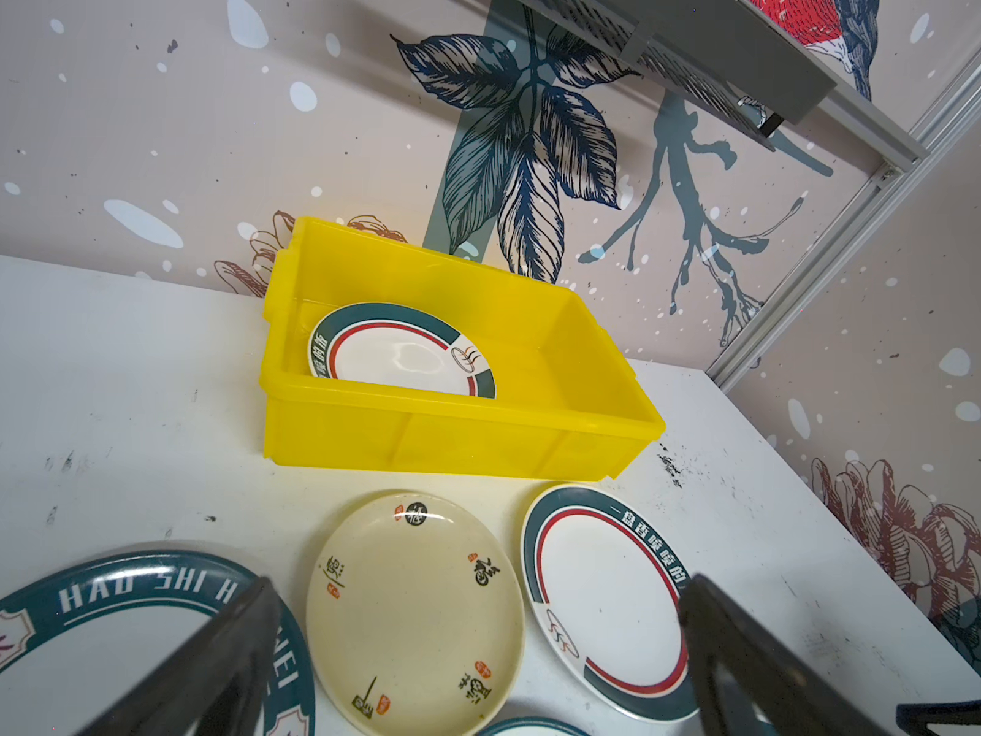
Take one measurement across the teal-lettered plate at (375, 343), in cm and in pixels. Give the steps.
Real span ≈ 19.2 cm
Edge pixels: (311, 334), (483, 356)
Span in pixels = √((483 − 311)² + (356 − 334)²) = 173 px
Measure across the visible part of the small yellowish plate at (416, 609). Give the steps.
Real span ≈ 15.0 cm
Edge pixels: (306, 614), (523, 614)
Span in pixels = 523 − 306 = 217 px
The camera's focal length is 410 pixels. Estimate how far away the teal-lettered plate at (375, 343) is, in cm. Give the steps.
Distance from the camera = focal length × real span ÷ span in pixels = 410 × 19.2 ÷ 173 = 45.5 cm
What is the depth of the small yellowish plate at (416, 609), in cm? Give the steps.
Distance from the camera = focal length × real span ÷ span in pixels = 410 × 15.0 ÷ 217 = 28.3 cm
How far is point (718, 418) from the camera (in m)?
0.69
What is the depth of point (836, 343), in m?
0.68
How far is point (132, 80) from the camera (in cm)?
34.9
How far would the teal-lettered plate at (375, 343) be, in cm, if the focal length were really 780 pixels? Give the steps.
Distance from the camera = focal length × real span ÷ span in pixels = 780 × 19.2 ÷ 173 = 86.6 cm
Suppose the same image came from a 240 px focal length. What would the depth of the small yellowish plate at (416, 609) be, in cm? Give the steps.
Distance from the camera = focal length × real span ÷ span in pixels = 240 × 15.0 ÷ 217 = 16.6 cm
